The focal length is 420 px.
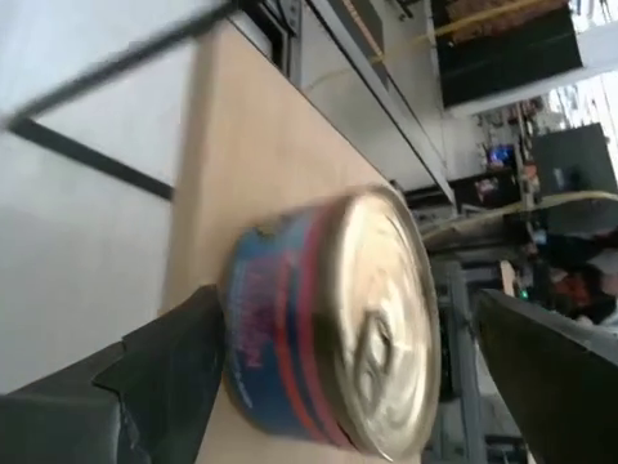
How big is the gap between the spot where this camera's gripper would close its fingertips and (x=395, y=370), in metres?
0.03

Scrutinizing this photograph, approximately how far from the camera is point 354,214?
118 millimetres

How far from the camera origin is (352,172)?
8.88 inches

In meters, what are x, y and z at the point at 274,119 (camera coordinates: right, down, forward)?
(-0.013, -0.045, 0.166)

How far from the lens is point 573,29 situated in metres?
3.11

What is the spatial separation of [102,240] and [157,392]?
219 millimetres

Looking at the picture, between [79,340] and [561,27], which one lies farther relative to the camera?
[561,27]

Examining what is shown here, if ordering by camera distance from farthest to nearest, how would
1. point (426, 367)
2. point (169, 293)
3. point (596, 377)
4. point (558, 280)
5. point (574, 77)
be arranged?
point (574, 77)
point (558, 280)
point (426, 367)
point (169, 293)
point (596, 377)

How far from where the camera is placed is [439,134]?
3925 mm

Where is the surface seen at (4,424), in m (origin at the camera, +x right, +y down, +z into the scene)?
(-0.028, 0.018, 0.039)

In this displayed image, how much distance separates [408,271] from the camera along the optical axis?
0.14 metres

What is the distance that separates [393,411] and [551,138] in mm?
2541

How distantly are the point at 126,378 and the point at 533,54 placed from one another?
3951mm

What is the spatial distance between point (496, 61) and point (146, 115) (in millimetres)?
3849

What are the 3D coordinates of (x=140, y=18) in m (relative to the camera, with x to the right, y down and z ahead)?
(-0.125, -0.158, 0.312)

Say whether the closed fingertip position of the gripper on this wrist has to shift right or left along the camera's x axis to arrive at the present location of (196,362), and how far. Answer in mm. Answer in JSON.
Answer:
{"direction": "left", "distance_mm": 36}

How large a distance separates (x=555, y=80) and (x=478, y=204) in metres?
1.31

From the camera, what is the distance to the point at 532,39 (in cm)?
330.9

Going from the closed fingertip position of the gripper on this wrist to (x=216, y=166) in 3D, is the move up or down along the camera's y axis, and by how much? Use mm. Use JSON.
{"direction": "up", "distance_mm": 40}

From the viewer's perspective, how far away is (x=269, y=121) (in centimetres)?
16.2

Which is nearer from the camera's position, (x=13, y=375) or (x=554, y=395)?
(x=554, y=395)

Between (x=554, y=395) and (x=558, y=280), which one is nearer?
(x=554, y=395)

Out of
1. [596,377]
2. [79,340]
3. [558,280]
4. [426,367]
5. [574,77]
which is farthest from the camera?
[574,77]

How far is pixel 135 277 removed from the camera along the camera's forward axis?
0.906 ft

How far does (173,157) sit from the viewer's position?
1.048 ft

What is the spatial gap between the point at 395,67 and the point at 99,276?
3.58m

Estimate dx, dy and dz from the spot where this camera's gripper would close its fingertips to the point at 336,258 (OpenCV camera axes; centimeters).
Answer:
(-0.6, -1.2, 0.1)
